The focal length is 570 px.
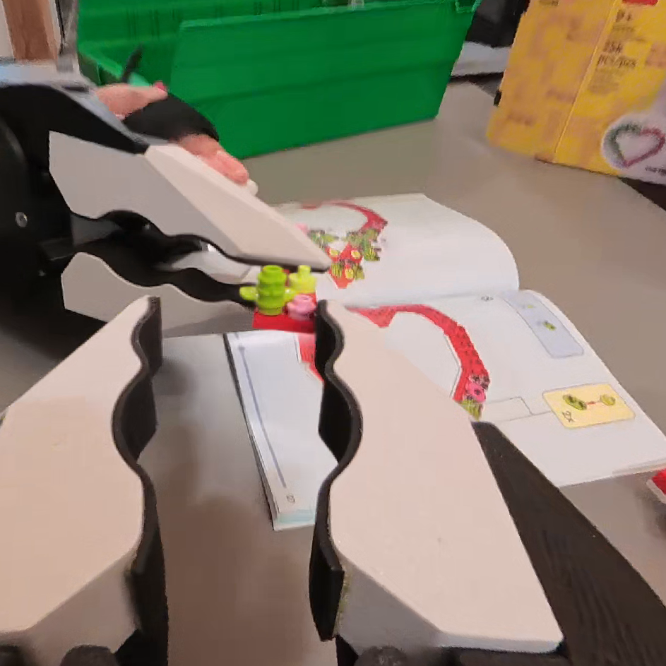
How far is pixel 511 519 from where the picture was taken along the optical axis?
8.0 cm

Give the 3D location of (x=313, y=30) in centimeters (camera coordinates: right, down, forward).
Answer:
(-1.9, -22.1, 42.8)

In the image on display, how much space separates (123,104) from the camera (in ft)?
0.694

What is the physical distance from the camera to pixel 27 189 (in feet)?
0.615

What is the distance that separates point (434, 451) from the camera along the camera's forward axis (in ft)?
0.297

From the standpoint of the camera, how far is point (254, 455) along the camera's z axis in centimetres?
22.8

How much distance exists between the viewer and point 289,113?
462mm

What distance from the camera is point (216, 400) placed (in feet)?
0.814

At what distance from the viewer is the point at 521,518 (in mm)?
81

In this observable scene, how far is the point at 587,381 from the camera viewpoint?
11.24 inches
